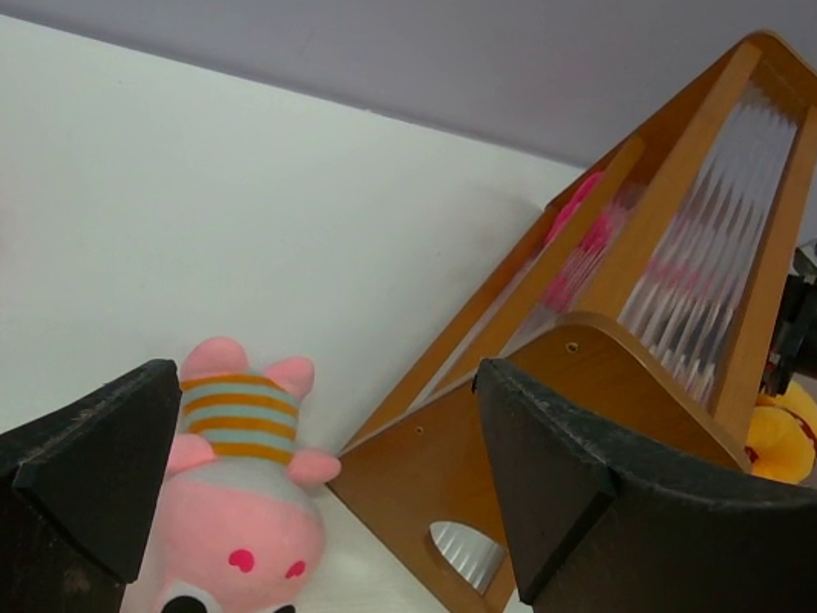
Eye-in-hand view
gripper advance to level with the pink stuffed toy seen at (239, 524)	1.7 inches
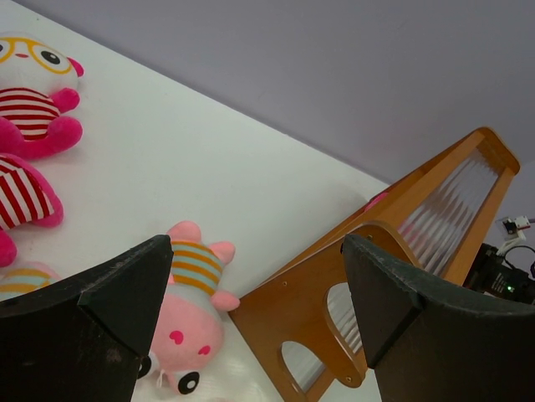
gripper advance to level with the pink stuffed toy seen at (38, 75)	12.7 inches
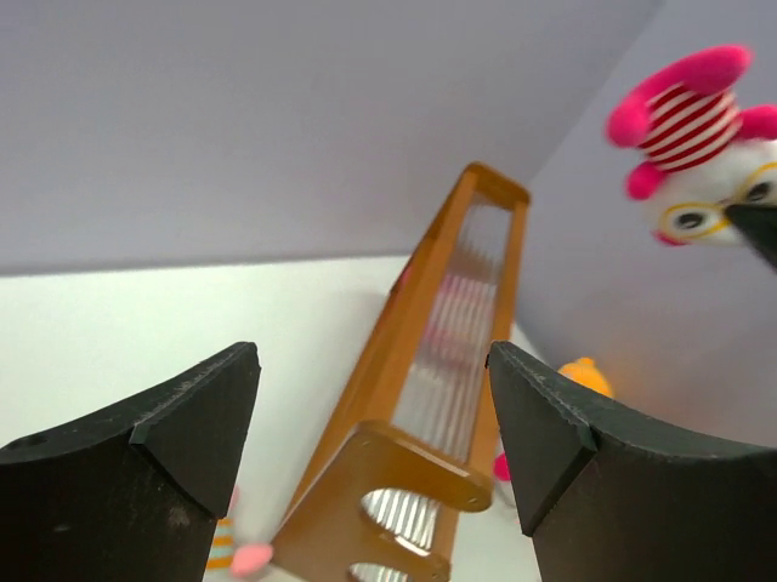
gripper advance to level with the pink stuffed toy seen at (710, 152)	10.8 inches
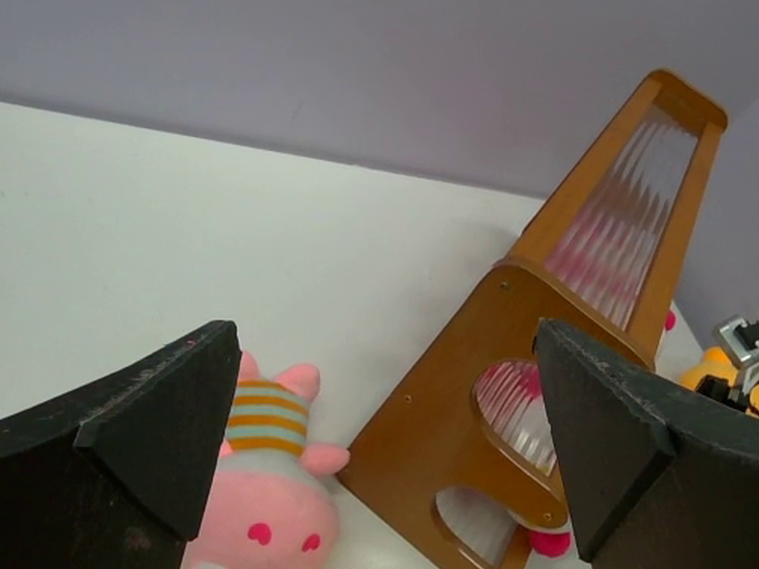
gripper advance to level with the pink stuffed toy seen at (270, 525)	1.2 inches
